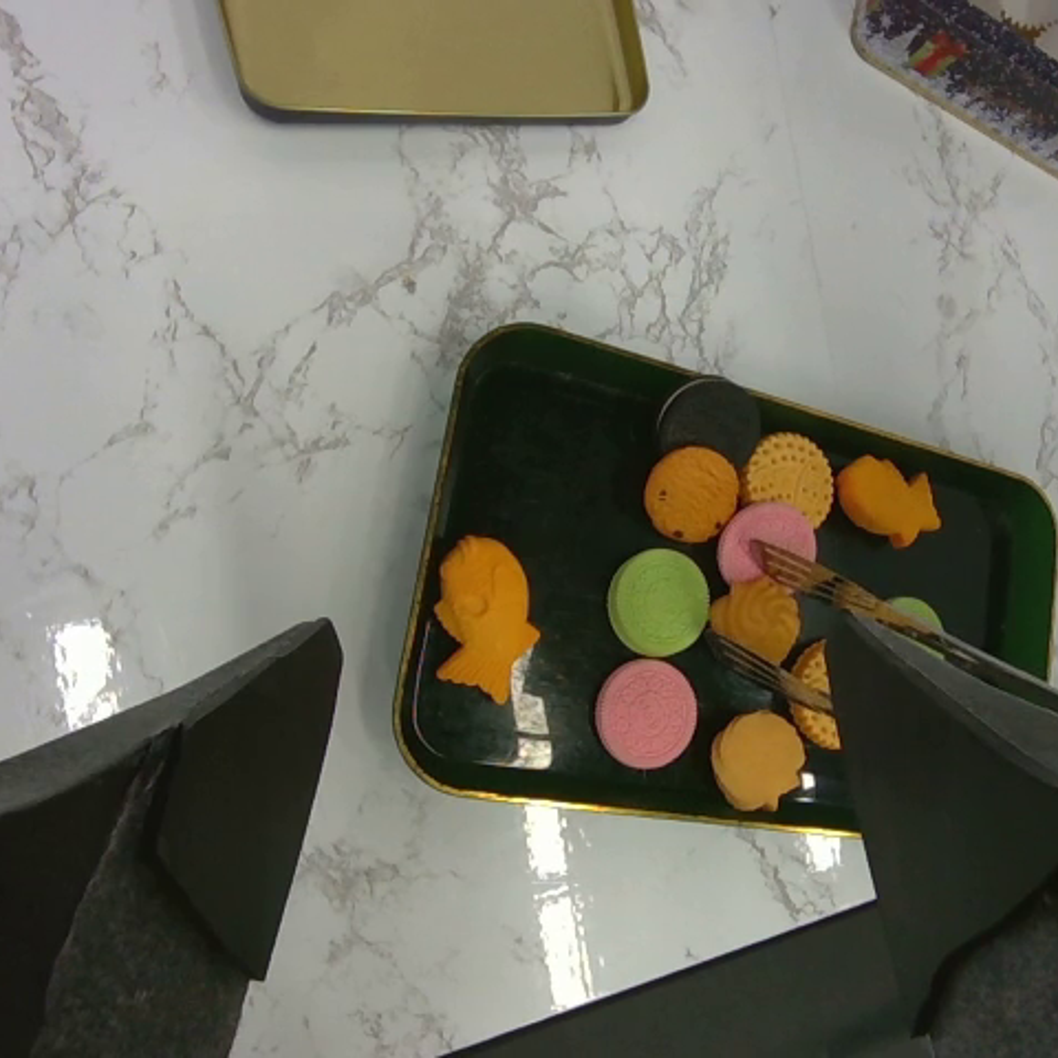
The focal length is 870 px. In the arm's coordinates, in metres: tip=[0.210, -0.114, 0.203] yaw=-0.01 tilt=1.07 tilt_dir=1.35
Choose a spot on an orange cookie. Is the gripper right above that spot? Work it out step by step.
Orange cookie: pixel (691, 494)
Spot straight below the gripper: (409, 652)
Offset right in the image ≈ 0.114 m
Offset up in the image ≈ 0.065 m
Image right, in the arm's axes = (cos(yaw), sin(yaw)) = (cos(-0.01), sin(-0.01)) = (1.000, -0.010)
Image up, in the arm's axes = (-sin(yaw), cos(yaw)) = (0.010, 1.000)
Move = offset right · image right + offset up · image up = 0.114 · (1.000, -0.010) + 0.065 · (0.010, 1.000) = (0.115, 0.064) m
New position = tip + move = (0.210, -0.114) + (0.115, 0.064) = (0.325, -0.050) m
Distance to move = √(0.115² + 0.064²) = 0.132 m
Lined up (within 0.02 m)? 0.132 ≥ 0.02, so no
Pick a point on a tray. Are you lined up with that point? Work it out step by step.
Tray: pixel (314, 60)
Spot straight below the gripper: (409, 652)
Offset right in the image ≈ -0.043 m
Offset up in the image ≈ 0.231 m
Image right, in the arm's axes = (cos(yaw), sin(yaw)) = (cos(-0.01), sin(-0.01)) = (1.000, -0.010)
Image up, in the arm's axes = (-sin(yaw), cos(yaw)) = (0.010, 1.000)
Move = offset right · image right + offset up · image up = -0.043 · (1.000, -0.010) + 0.231 · (0.010, 1.000) = (-0.041, 0.231) m
New position = tip + move = (0.210, -0.114) + (-0.041, 0.231) = (0.169, 0.117) m
Distance to move = √((-0.041)² + 0.231²) = 0.235 m
Lined up (within 0.02 m)? 0.235 ≥ 0.02, so no
